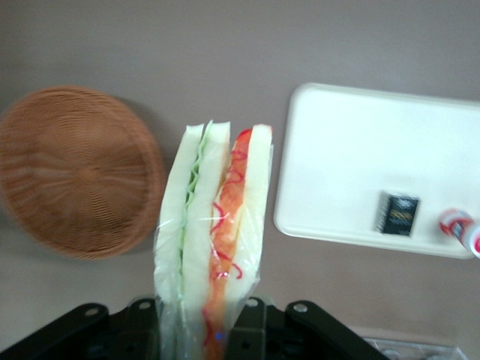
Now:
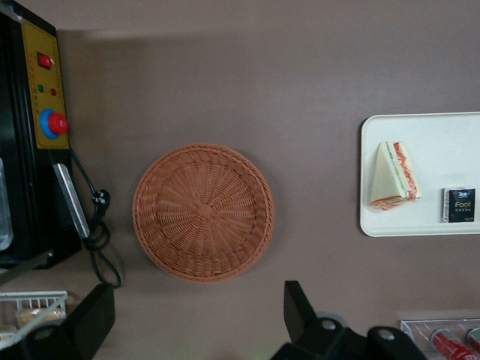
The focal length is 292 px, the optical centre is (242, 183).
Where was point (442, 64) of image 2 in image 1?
[414, 25]
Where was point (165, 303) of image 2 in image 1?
[43, 270]
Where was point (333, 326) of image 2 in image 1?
on the gripper
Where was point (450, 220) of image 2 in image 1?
[383, 230]
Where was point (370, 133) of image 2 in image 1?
[302, 106]
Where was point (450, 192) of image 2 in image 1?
[390, 197]
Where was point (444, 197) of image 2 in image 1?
[381, 202]
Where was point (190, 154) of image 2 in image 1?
[66, 100]
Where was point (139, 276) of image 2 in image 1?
[14, 236]
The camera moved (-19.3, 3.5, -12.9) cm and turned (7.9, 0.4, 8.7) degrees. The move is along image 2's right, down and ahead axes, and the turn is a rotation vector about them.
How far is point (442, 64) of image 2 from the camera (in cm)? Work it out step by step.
Same point in image 1: (414, 25)
Lens distortion: small
Corrected for the turn = (414, 25) rotated by (-7.9, -0.4, -8.7) degrees = (379, 52)
Shift in x = 379 - 442 = -63 px
Pixels from centre = 379 - 242 = 137 px
Depth = (focal length × move right - pixels from centre × move ahead) / shift = (292 × (-19.3) - 137 × (-12.9)) / (-63) = (-5635.6 - (-1767.3)) / (-63) = -3868.3 / (-63) = 61.4 cm
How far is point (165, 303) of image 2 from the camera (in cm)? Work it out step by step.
Same point in image 1: (43, 270)
Lens distortion: small
Corrected for the turn = (43, 270) rotated by (-7.9, -0.4, -8.7) degrees = (47, 348)
Shift in x = 47 - 165 = -118 px
Pixels from centre = 47 - 242 = -195 px
Depth = (focal length × move right - pixels from centre × move ahead) / shift = (292 × (-19.3) - (-195) × (-12.9)) / (-118) = (-5635.6 - 2515.5) / (-118) = -8151.1 / (-118) = 69.1 cm
